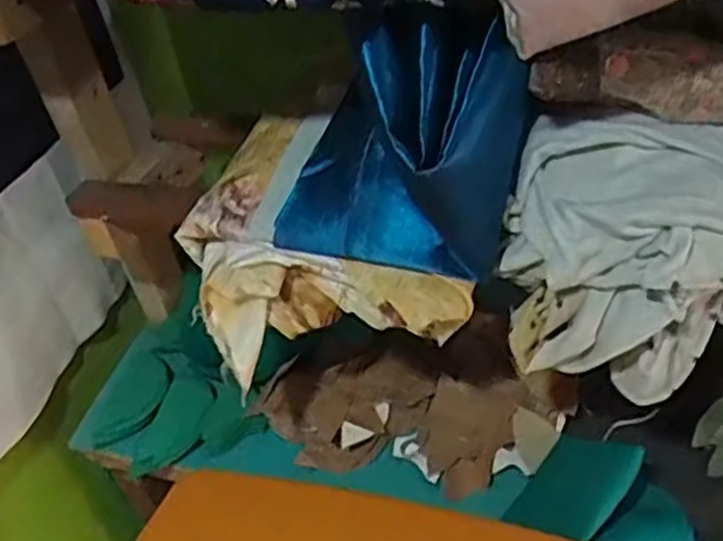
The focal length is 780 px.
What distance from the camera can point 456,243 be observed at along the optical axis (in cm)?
55.5

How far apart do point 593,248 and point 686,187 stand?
0.244 feet

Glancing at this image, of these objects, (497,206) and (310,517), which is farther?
(310,517)

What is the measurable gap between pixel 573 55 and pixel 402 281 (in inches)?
8.20

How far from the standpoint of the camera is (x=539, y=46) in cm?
46.8

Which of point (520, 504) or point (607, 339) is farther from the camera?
point (520, 504)

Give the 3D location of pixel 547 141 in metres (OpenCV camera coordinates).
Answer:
(0.139, -0.096, 0.576)

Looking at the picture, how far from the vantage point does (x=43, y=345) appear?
89.9cm

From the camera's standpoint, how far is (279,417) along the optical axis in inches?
32.87

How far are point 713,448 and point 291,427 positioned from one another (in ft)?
1.360

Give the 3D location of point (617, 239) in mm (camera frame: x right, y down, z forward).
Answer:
(179, -22, 541)

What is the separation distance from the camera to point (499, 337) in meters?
0.858

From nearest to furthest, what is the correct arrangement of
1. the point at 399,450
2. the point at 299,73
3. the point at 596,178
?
the point at 596,178
the point at 299,73
the point at 399,450

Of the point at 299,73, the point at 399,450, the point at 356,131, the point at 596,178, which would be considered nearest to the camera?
the point at 596,178

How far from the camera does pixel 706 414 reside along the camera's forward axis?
0.728m

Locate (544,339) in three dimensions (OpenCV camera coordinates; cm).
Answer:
(14.2, 5.3, 60.4)

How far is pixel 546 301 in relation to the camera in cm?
59.3

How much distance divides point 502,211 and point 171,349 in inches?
20.18

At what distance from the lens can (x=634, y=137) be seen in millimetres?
559

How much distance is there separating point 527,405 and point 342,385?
0.199 metres

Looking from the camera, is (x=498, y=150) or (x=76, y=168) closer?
(x=498, y=150)

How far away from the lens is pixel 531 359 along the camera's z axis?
60.9 cm

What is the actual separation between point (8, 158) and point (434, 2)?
496 millimetres
